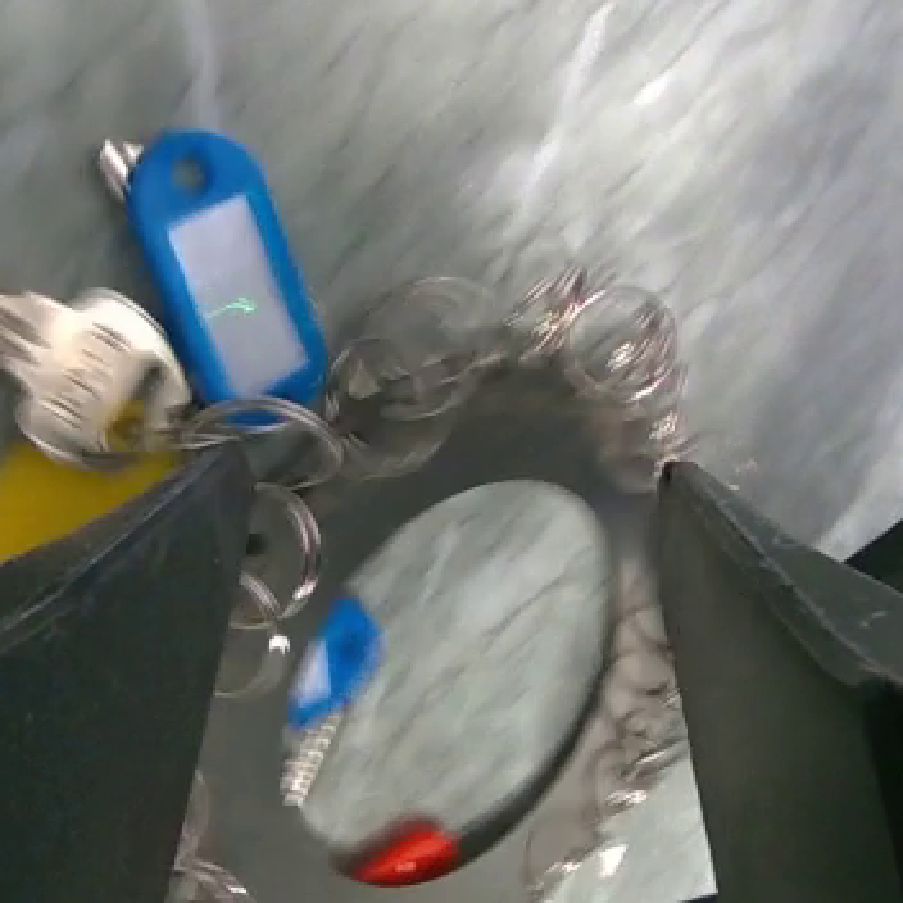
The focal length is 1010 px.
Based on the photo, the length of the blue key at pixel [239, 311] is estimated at 4.2 cm.
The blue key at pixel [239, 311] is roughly 2.1 cm across.
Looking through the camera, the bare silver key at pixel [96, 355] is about 14.5 cm away.
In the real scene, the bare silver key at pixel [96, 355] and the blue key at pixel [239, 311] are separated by 2.2 cm, point to point.
